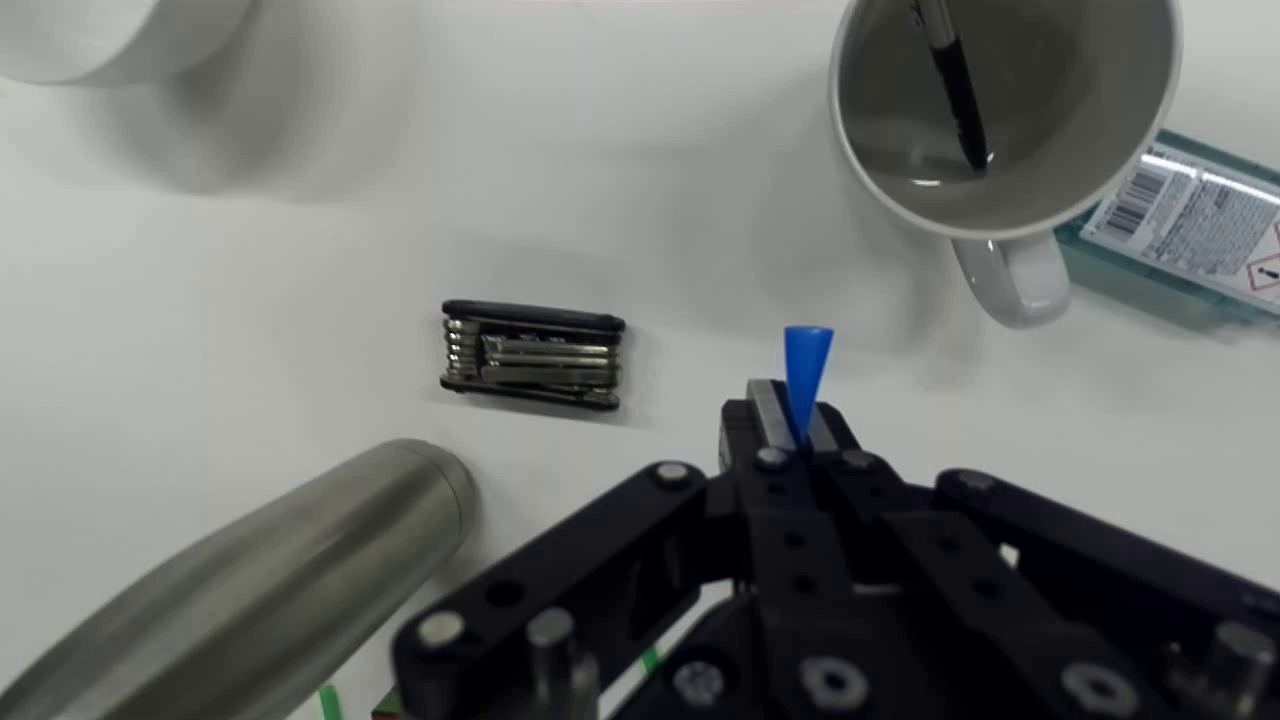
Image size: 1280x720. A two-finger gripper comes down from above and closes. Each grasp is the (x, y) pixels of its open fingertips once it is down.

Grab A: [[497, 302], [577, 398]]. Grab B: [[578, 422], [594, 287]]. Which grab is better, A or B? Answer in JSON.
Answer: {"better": "B", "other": "too_narrow"}

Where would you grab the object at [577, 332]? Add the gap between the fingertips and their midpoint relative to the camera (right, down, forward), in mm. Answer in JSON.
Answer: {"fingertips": [[536, 413], [542, 284]], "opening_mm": 65, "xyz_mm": [-44, -4, 336]}

